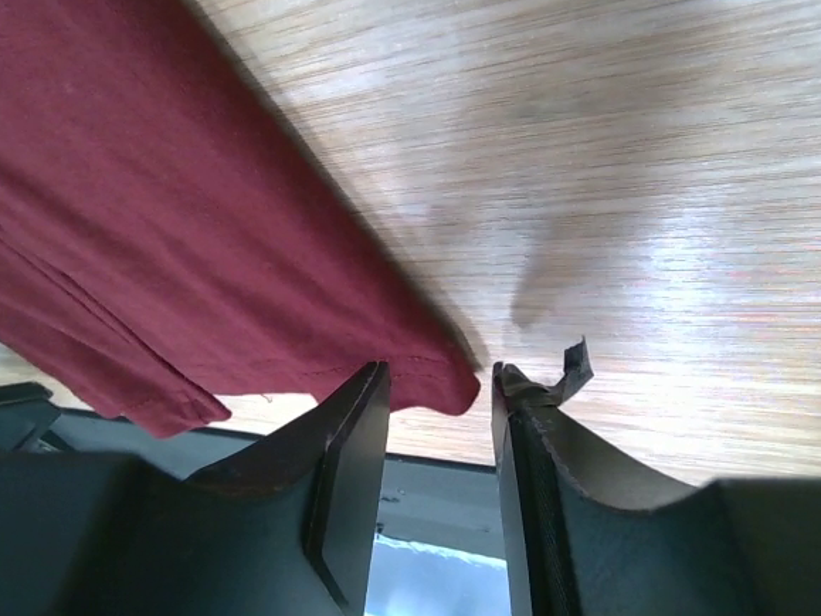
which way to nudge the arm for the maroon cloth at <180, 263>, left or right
left
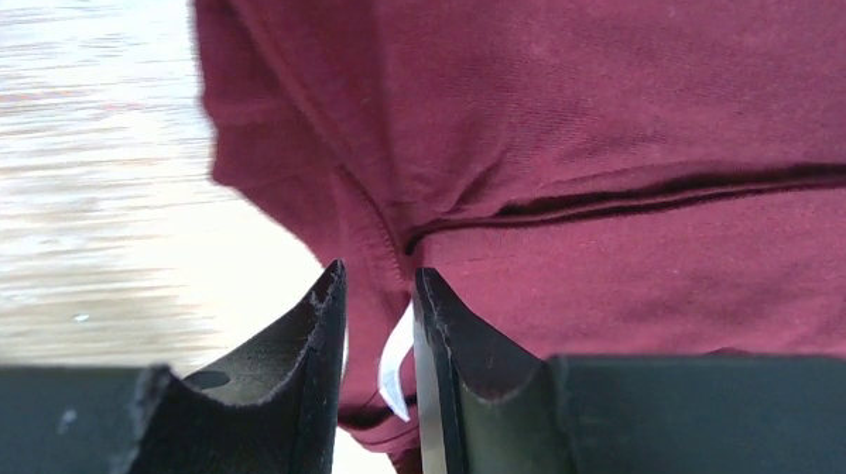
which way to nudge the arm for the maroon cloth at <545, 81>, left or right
right
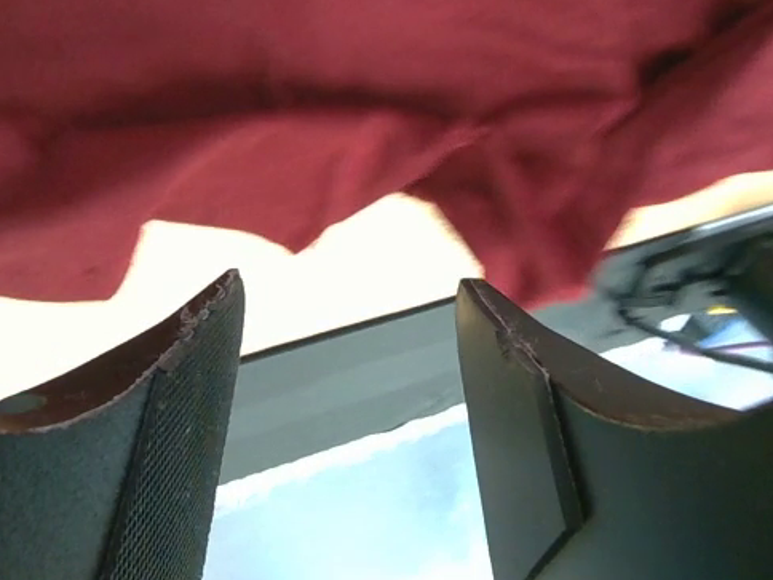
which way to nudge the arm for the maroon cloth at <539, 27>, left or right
right
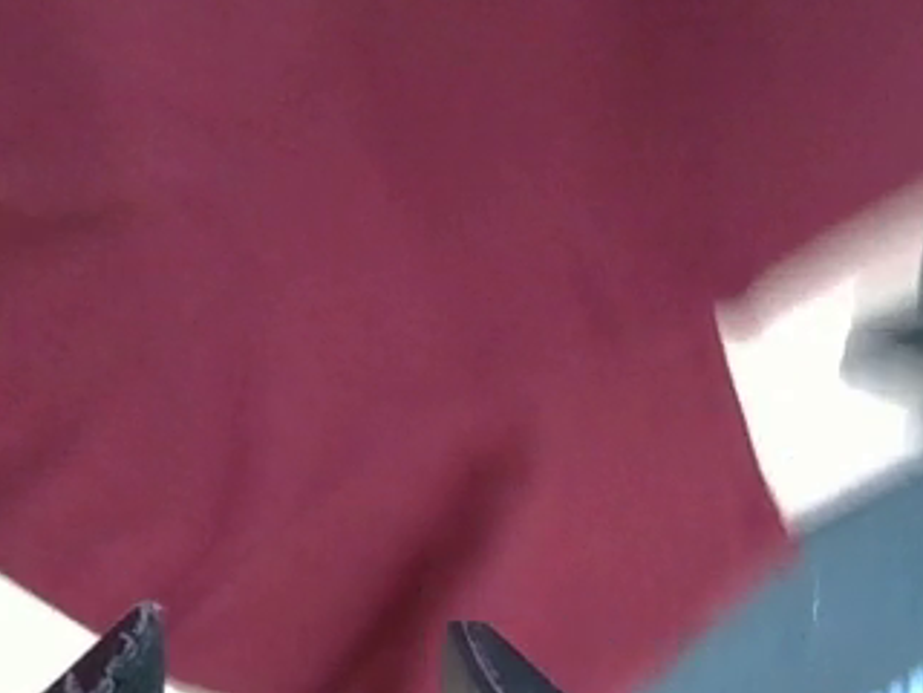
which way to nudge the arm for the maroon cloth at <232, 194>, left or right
left
